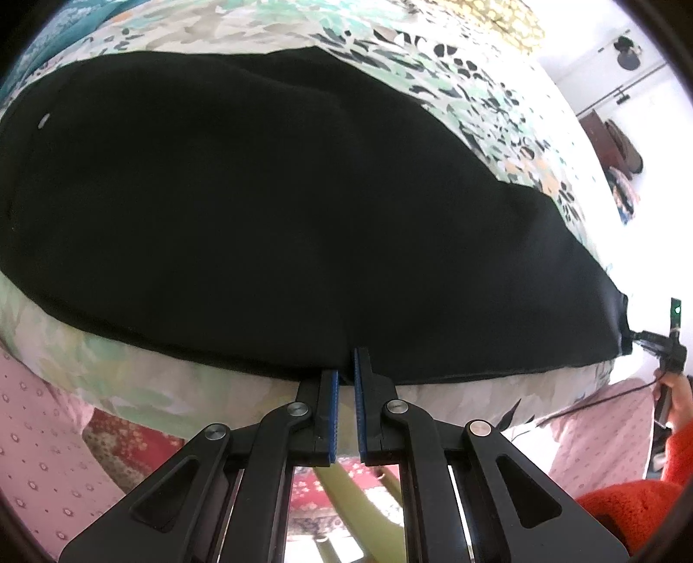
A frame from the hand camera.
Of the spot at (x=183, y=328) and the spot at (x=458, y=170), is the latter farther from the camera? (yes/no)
Yes.
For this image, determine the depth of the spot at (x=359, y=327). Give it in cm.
Around 13.6 cm.
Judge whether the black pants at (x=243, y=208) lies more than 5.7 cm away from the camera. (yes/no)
Yes.
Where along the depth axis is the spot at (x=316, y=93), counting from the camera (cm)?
Around 14.9 cm.
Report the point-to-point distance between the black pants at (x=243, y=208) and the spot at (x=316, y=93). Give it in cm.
Around 10.1 cm.
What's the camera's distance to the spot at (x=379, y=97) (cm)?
Around 16.0 cm.
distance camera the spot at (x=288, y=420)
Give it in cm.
Around 7.1 cm.
